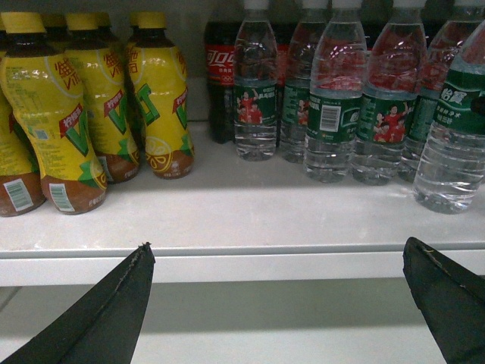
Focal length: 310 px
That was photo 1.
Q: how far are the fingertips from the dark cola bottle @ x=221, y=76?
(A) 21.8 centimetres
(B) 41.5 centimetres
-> (B) 41.5 centimetres
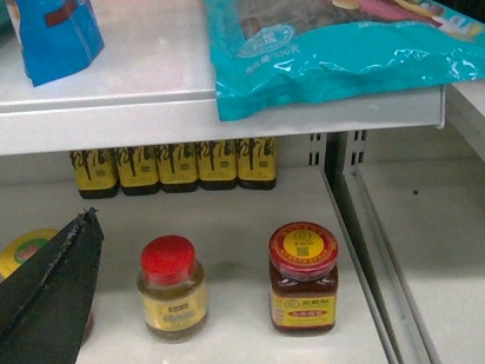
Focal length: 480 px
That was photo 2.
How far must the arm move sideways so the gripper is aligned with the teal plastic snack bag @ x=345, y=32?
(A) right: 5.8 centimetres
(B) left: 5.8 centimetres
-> (A) right: 5.8 centimetres
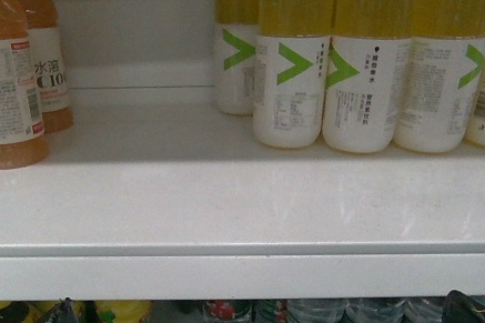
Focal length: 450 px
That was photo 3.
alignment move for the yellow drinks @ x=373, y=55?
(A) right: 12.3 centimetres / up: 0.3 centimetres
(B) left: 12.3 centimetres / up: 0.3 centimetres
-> (A) right: 12.3 centimetres / up: 0.3 centimetres
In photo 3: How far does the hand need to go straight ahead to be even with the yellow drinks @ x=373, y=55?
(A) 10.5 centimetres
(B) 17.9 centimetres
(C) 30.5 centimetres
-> (C) 30.5 centimetres
